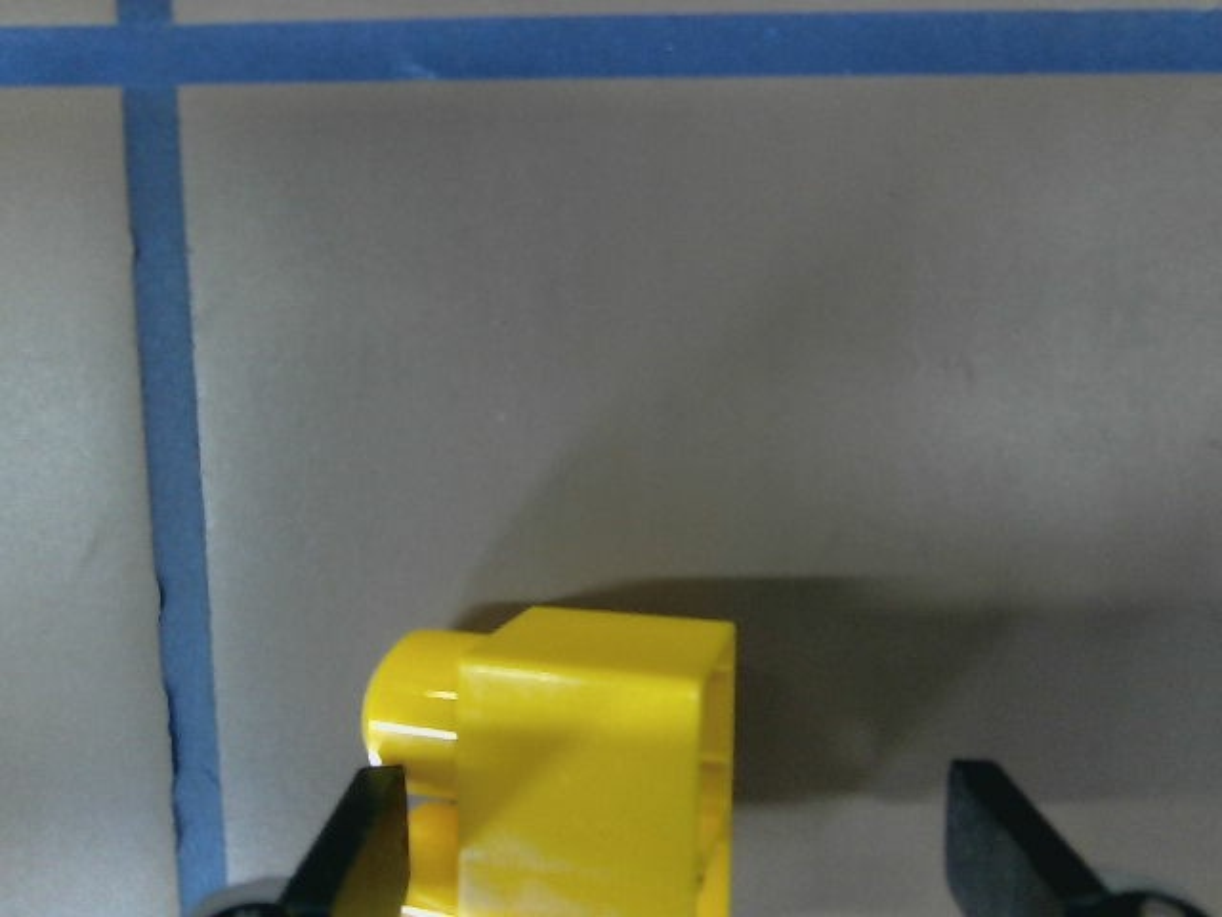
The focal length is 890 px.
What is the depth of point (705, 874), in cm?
13.8
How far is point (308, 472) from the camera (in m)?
0.17
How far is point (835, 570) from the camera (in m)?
0.16
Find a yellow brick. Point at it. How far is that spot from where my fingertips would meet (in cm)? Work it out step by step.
Where the fingertips would meet: pixel (684, 779), depth ≈ 16.0 cm
Yellow brick: pixel (573, 767), depth ≈ 13.1 cm
Forward = object depth − fingertip depth = 13.1 − 16.0 = -2.9 cm
Right of the fingertips ≈ -1.9 cm
Down from the fingertips ≈ -1.2 cm
Total distance = √(forward² + right² + down²) = √((-2.9)² + (-1.9)² + (-1.2)²) = 3.7 cm
